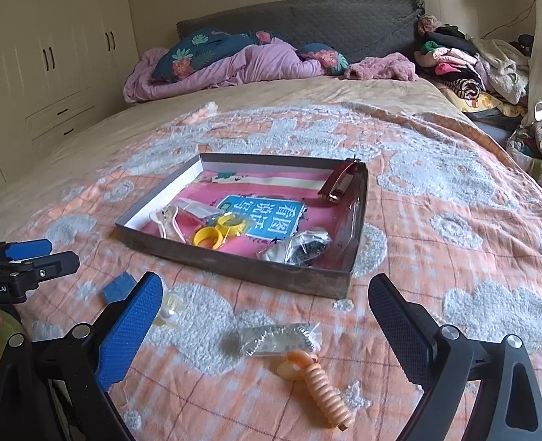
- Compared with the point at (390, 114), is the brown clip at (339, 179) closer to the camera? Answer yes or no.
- Yes.
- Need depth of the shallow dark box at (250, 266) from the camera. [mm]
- Roughly 255 millimeters from the viewpoint.
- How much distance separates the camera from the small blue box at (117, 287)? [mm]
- It's about 257 millimeters away.
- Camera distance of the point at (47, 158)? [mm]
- Around 911 millimeters.
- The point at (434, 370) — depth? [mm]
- It's 57 millimeters away.
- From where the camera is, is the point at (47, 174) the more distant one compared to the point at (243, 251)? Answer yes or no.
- Yes.
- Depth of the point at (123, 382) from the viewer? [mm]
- I'd say 190 millimeters.
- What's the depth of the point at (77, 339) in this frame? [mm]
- The point at (77, 339) sits about 62 millimeters away.
